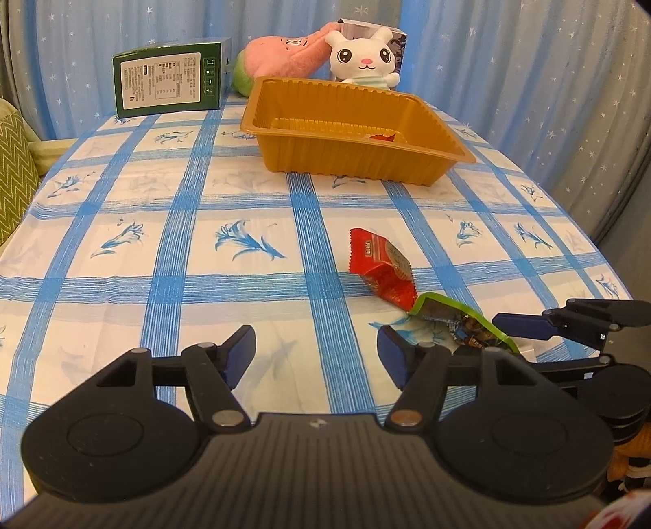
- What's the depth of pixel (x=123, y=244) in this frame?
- Roughly 23.2cm from the viewpoint.
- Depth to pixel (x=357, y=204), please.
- 31.8cm.
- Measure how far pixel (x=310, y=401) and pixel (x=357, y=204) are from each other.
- 21.1cm
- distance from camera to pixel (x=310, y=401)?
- Depth: 16.7cm.
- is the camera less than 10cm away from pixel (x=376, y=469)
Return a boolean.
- True
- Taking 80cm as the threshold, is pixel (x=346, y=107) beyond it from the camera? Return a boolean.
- False
